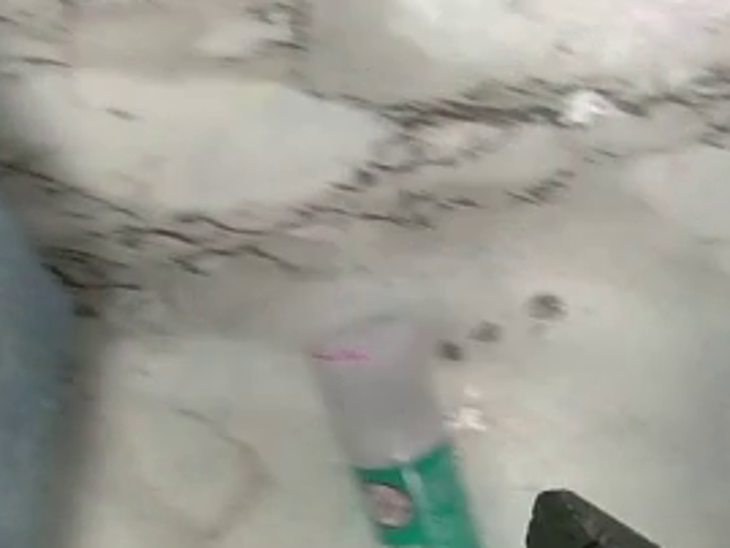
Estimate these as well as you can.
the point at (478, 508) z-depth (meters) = 0.216
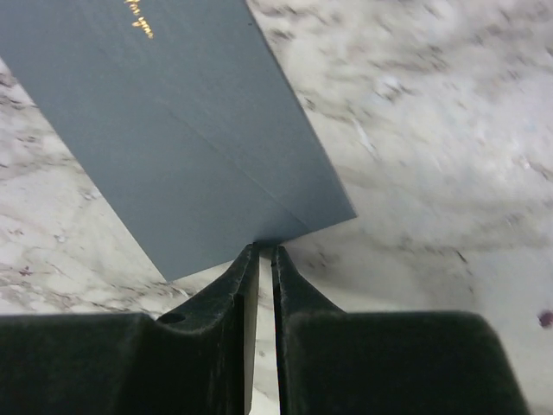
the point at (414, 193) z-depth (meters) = 0.122
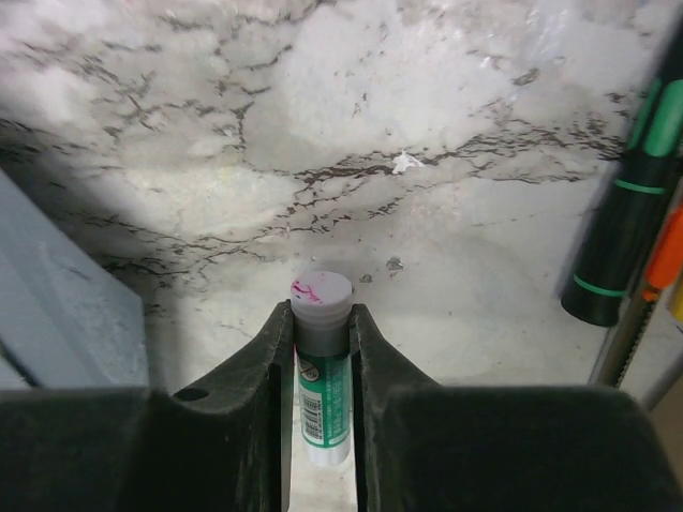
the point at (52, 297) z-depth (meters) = 0.163
